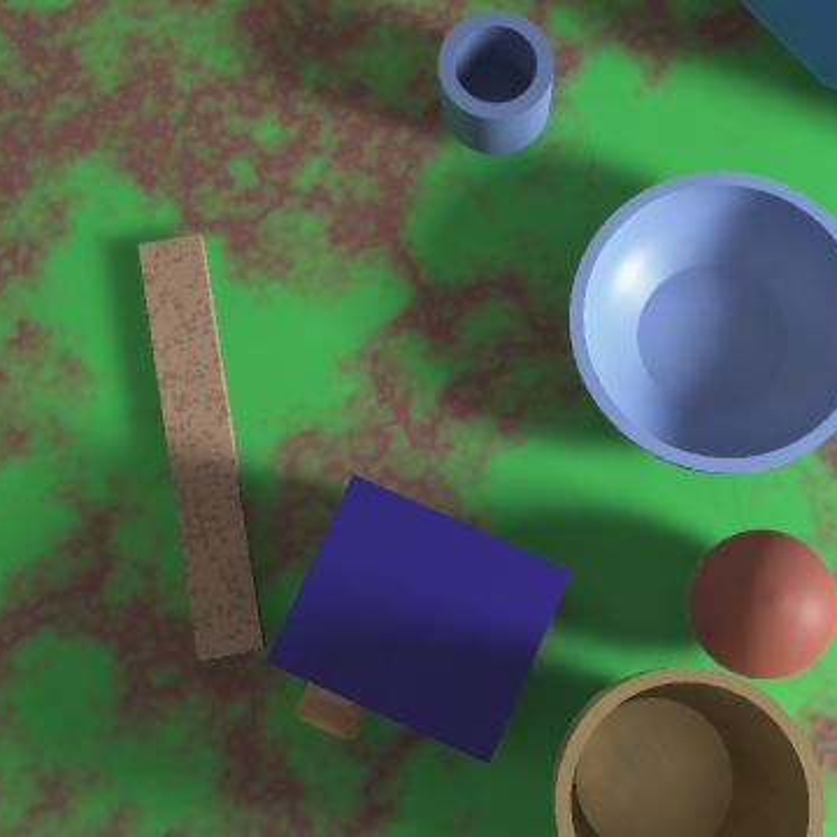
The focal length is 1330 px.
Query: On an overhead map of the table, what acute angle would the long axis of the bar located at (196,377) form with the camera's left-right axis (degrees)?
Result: about 80°
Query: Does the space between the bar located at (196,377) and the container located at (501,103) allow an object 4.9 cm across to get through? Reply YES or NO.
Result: YES
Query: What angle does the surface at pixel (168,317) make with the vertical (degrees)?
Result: about 90°
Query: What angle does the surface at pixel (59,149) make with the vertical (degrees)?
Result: about 90°
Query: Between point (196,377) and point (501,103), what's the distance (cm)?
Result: about 11.6 cm
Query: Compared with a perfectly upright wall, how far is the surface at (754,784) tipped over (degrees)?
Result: about 7°
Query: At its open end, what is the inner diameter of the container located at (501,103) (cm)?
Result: about 2.3 cm
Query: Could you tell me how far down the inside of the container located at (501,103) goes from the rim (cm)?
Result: about 2.3 cm
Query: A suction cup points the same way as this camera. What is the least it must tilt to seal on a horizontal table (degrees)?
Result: about 11°
